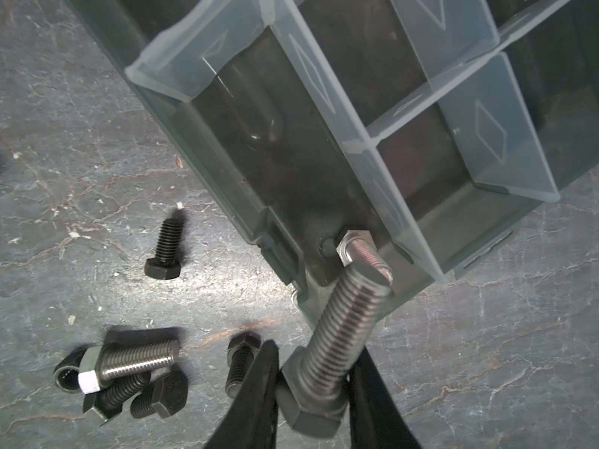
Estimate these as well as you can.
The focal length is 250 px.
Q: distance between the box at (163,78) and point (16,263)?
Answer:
In the real scene, the box at (163,78) and point (16,263) are separated by 15.0 centimeters, point to point.
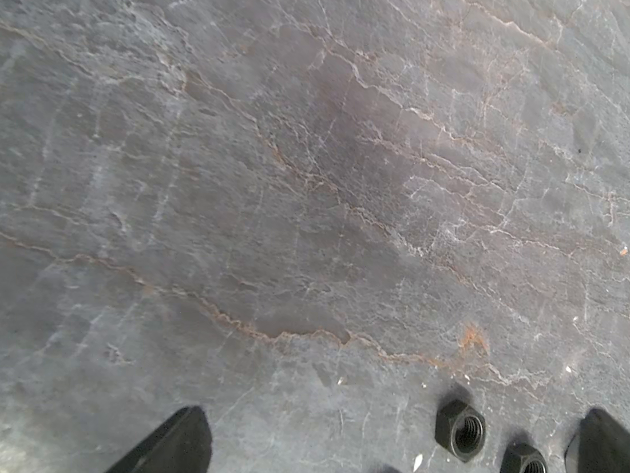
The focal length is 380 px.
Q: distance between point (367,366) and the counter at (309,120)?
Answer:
In the real scene, point (367,366) and the counter at (309,120) are separated by 10.4 centimeters, point to point.
